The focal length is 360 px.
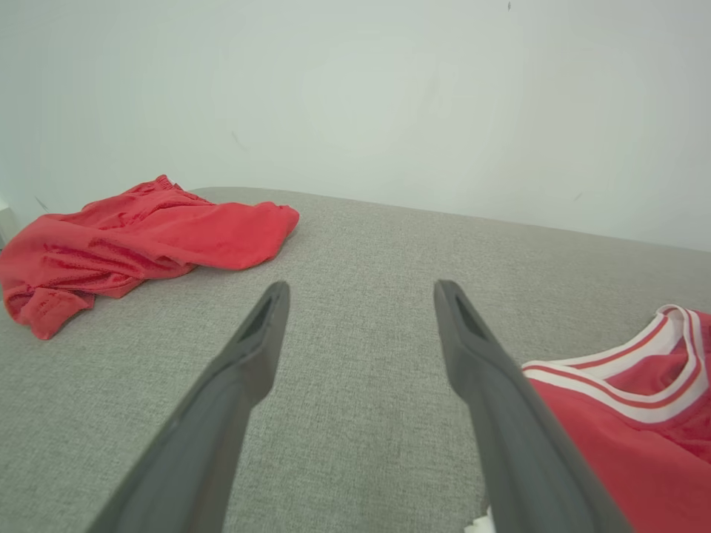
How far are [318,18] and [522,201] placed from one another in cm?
43.1

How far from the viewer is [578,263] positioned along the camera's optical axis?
359 millimetres

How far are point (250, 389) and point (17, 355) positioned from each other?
0.247 metres

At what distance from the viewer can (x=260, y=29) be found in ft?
1.801

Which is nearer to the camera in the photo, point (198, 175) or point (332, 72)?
point (332, 72)

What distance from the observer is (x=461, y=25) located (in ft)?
1.684

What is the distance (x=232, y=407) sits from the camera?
0.071 meters

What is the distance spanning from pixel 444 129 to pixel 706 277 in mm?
391

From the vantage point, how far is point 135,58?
1.930ft

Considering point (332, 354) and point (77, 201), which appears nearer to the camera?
point (332, 354)

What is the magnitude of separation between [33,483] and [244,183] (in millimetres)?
571

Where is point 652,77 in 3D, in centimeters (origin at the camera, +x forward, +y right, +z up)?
(50.4, 42.7, 27.3)

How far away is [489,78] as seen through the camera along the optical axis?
0.539 meters

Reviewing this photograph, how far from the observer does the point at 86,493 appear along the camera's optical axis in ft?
0.516

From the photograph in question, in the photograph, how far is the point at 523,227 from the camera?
17.24 inches

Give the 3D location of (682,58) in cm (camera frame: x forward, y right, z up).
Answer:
(48.8, 46.0, 29.3)

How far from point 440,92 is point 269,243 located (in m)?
0.396

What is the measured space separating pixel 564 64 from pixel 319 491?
2.032 feet

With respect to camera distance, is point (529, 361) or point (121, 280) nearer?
point (529, 361)

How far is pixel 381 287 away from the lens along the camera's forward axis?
0.296 meters

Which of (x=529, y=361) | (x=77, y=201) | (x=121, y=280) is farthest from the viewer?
(x=77, y=201)

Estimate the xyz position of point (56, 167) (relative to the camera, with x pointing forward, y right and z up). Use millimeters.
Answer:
(701, -592, 197)

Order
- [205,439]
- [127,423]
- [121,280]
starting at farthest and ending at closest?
[121,280]
[127,423]
[205,439]
